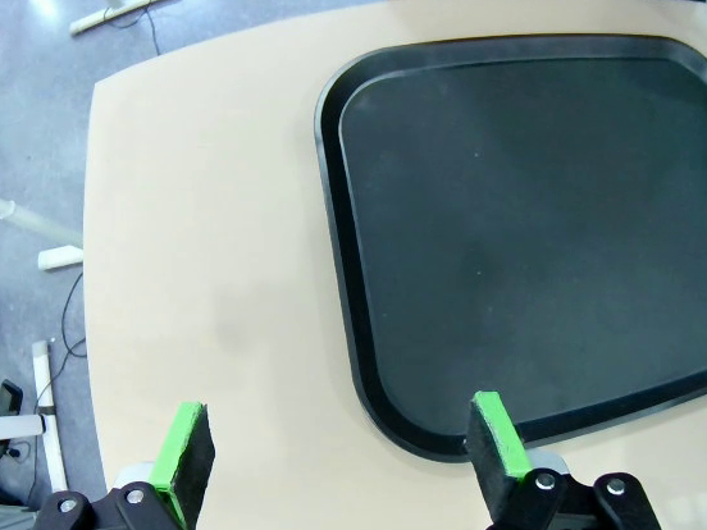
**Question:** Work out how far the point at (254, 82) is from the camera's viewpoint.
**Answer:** 31.7 centimeters

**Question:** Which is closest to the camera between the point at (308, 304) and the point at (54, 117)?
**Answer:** the point at (308, 304)

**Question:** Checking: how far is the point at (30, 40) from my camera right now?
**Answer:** 153.1 centimeters

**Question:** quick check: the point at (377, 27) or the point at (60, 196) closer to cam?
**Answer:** the point at (377, 27)

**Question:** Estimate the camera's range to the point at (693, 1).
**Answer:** 30.9 centimeters

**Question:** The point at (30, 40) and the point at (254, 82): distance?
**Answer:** 202.5 centimeters

